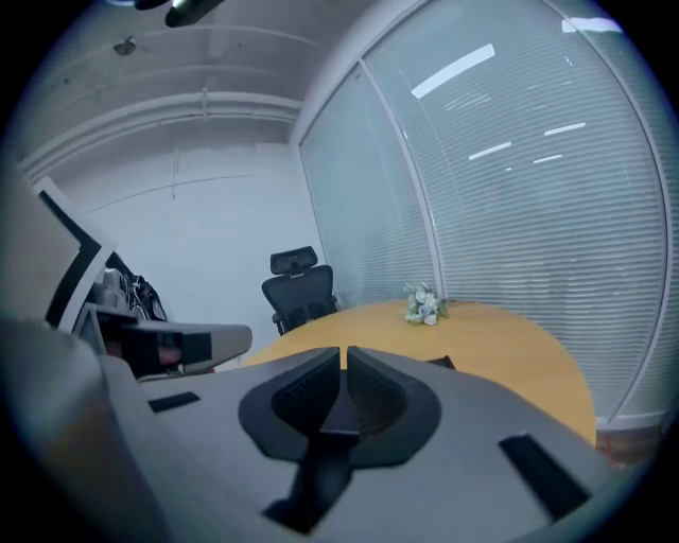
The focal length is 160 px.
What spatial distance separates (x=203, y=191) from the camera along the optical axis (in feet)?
3.780

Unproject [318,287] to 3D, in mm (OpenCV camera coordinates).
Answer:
(-180, 136, 1169)

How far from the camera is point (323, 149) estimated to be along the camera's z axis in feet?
3.964

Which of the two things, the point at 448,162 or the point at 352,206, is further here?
the point at 352,206

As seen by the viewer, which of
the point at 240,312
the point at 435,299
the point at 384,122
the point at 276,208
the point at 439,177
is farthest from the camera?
the point at 276,208

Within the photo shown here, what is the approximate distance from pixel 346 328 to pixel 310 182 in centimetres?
146.2

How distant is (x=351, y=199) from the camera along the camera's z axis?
1113 mm

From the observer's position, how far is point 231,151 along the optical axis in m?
1.297

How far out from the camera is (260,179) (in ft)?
4.800

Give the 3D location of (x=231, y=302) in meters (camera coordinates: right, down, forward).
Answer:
(-0.999, 0.299, 1.253)

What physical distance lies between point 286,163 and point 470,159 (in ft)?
6.014

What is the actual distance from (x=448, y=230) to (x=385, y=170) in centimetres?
49.5

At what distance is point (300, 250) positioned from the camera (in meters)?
1.023

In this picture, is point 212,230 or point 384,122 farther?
point 212,230

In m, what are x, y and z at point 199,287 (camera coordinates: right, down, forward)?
(-1.249, 0.161, 1.118)

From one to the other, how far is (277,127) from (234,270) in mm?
1894

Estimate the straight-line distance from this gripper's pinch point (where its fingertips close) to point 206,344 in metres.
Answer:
0.085

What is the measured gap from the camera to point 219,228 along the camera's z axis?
4.049 feet

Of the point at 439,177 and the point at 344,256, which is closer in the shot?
the point at 439,177

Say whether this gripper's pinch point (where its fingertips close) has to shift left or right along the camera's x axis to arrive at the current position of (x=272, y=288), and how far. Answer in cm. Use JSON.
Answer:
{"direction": "left", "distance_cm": 46.9}

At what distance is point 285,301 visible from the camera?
1.097 metres

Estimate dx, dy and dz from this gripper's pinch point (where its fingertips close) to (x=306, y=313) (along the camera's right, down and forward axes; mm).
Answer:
(-276, 282, 1074)

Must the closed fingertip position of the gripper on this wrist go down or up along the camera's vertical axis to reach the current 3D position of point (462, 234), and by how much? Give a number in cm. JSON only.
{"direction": "up", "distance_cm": 20.5}

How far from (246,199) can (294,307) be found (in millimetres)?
1169

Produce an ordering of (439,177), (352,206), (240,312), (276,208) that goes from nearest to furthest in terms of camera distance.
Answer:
1. (439,177)
2. (352,206)
3. (240,312)
4. (276,208)

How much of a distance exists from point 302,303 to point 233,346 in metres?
1.109

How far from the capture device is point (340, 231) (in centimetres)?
131.8
